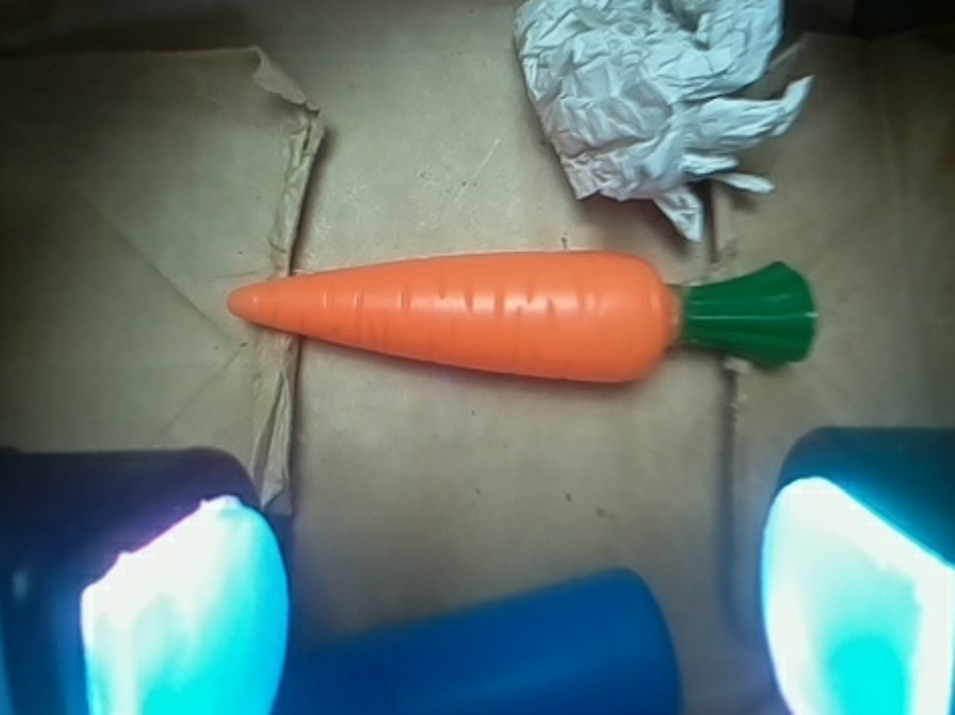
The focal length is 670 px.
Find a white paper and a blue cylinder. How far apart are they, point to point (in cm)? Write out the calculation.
White paper: at (649, 91), depth: about 12.3 cm
Blue cylinder: at (488, 663), depth: about 12.6 cm
Offset across the image: about 11.4 cm
Depth offset = 12.6 - 12.3 = 0.3 cm
Total distance = sqrt(offset across the image^2 + depth offset^2) = sqrt(11.4^2 + 0.3^2) = 11.4 cm
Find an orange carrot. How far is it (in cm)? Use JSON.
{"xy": [468, 319], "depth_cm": 14.1}
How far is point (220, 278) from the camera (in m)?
0.15
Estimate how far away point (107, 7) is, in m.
0.16
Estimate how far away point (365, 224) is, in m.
0.16
